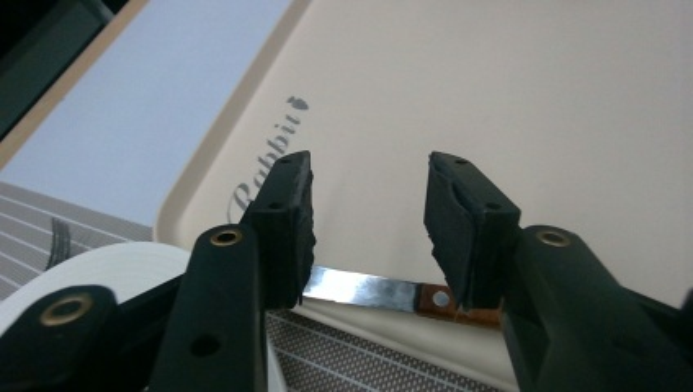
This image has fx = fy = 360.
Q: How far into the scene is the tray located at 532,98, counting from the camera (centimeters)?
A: 18.6
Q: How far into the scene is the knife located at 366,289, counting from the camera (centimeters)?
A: 15.7
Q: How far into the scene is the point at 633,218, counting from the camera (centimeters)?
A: 14.3
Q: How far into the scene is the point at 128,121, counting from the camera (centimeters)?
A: 30.0
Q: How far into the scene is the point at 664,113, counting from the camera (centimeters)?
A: 16.1
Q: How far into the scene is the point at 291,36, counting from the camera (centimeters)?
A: 28.2
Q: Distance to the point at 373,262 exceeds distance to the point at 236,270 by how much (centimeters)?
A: 9.9
